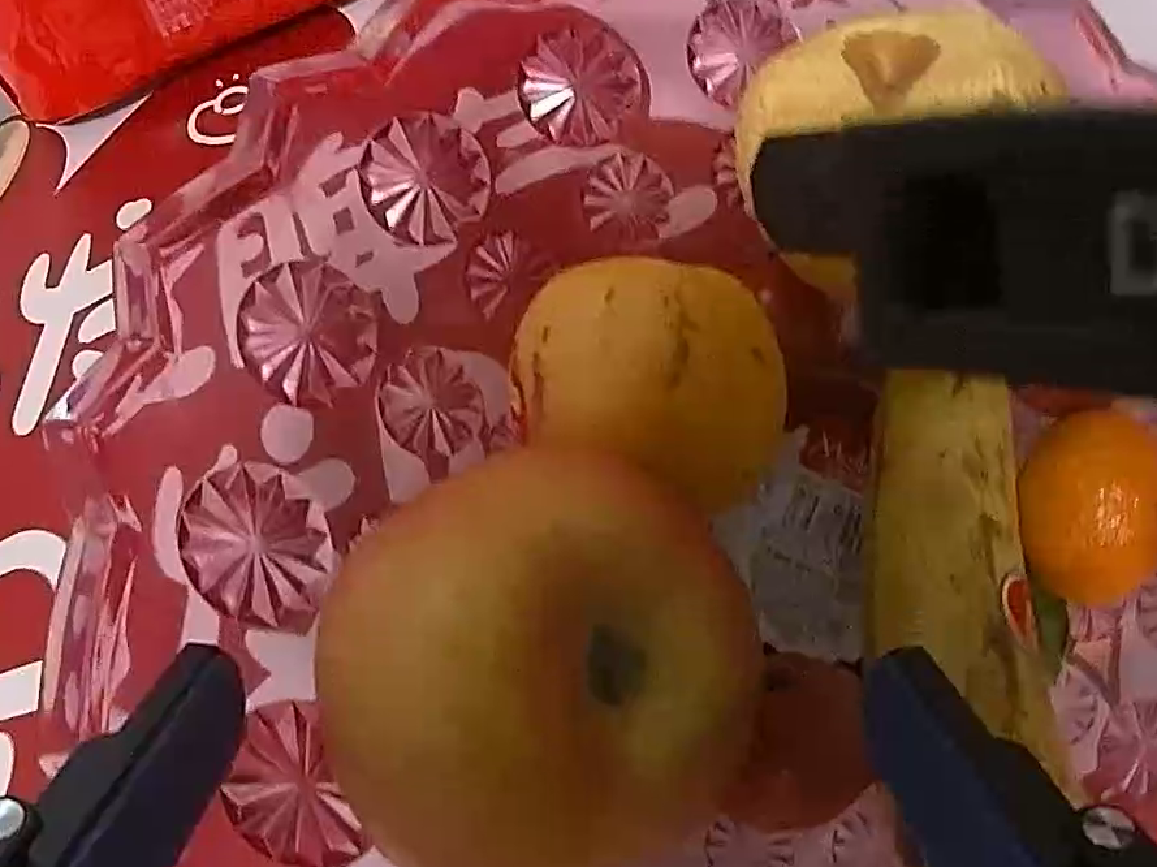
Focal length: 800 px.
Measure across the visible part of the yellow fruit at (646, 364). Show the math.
True span ≈ 5.1 cm
Edge pixels: (524, 315), (785, 421)
Apparent span = sqrt((785 - 524)^2 + (421 - 315)^2) = 282 px
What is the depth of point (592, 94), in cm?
17.5
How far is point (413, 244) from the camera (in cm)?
16.5
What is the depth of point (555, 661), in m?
0.09
